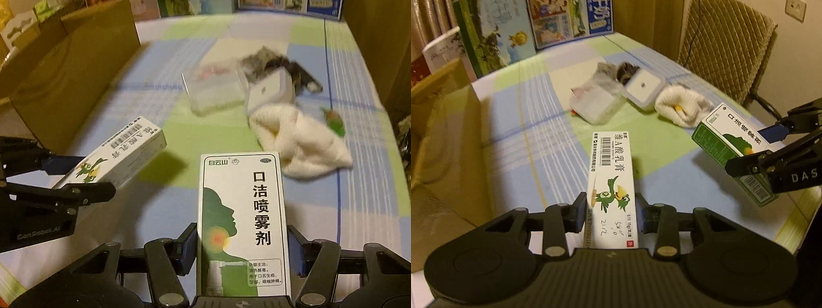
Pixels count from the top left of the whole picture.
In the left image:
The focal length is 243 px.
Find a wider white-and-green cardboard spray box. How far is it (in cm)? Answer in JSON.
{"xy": [242, 220], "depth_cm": 13.2}
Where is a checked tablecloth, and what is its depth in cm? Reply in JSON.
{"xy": [356, 201], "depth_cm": 24.0}
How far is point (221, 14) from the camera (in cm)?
54.4
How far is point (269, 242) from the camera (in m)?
0.125
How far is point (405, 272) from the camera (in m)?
0.063
